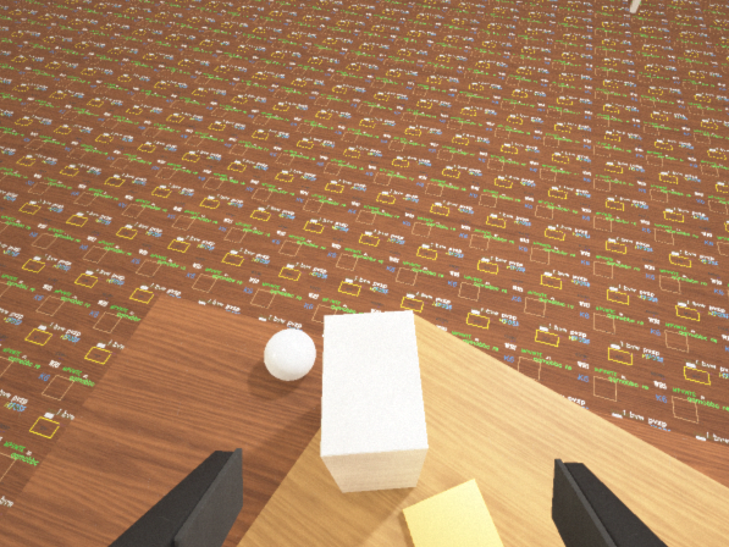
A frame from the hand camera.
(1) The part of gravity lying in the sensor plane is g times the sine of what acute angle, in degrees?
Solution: ~34 degrees
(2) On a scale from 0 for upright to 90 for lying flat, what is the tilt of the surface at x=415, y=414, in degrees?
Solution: ~90 degrees
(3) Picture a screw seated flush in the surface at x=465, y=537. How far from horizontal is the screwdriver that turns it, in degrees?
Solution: ~90 degrees
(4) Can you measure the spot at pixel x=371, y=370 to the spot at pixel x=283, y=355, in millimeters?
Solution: ~160 millimeters
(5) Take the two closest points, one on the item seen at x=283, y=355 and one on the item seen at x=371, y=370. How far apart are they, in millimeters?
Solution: ~35 millimeters
